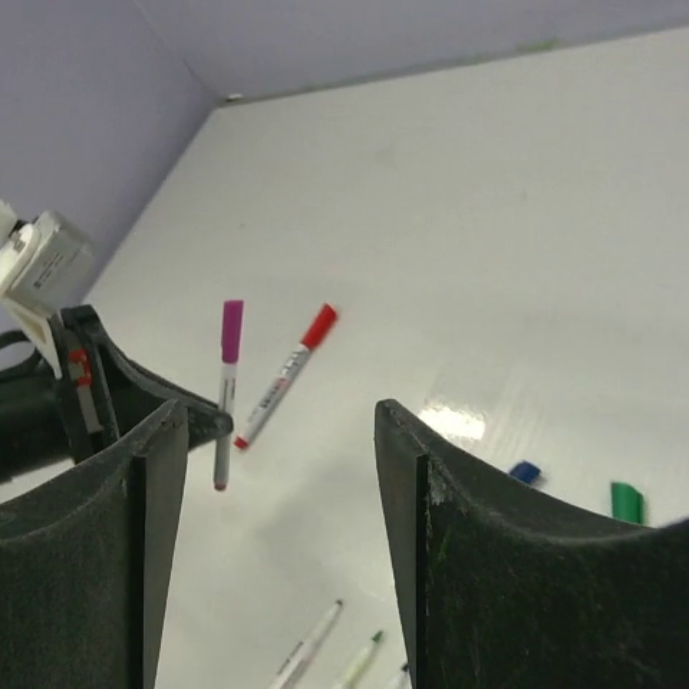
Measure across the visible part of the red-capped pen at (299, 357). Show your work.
True span ≈ 14.1 cm
Edge pixels: (239, 449), (333, 308)
Apparent span = √((333 - 239)² + (449 - 308)²) = 169 px
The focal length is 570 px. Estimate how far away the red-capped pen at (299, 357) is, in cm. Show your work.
Distance = focal length × true span / apparent span = 570 × 14.1 / 169 = 47.6 cm
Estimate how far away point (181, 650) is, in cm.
39.6
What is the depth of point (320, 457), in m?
0.418
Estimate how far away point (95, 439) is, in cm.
29.3
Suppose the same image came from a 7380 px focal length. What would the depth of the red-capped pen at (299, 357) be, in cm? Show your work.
Distance = focal length × true span / apparent span = 7380 × 14.1 / 169 = 615.7 cm
